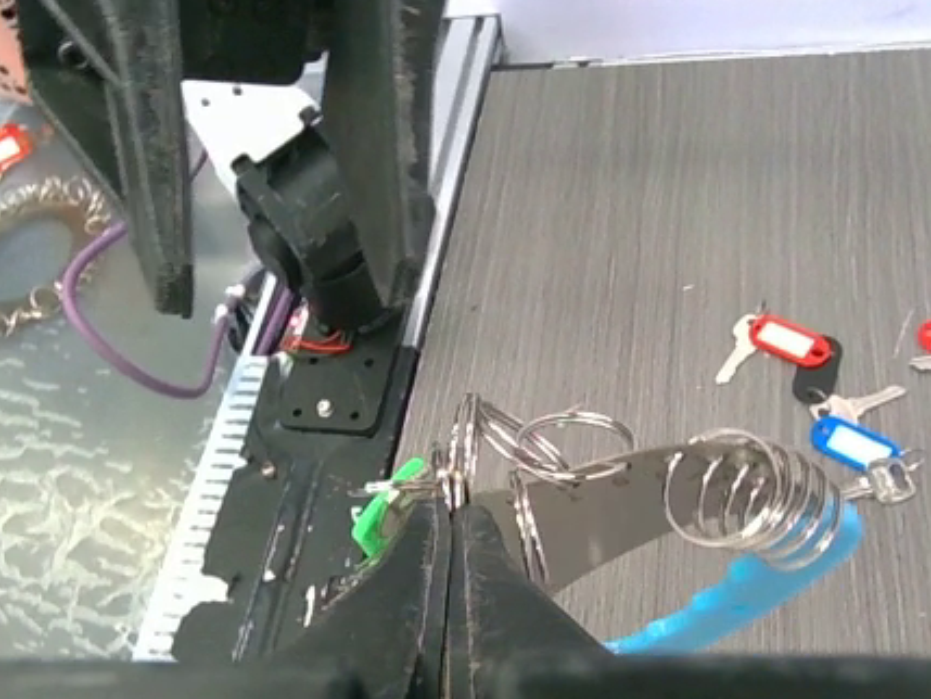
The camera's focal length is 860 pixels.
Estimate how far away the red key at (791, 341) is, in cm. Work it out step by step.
Physical span ~ 4.9 cm
Opposite edges: (751, 325), (829, 357)
Span in the image = sqrt((829 - 751)**2 + (357 - 325)**2) = 84 px
Depth = focal length * physical span / span in the image = 860 * 4.9 / 84 = 50.2 cm
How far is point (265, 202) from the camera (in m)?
0.457
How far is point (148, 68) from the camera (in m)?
0.135
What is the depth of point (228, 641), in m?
0.488
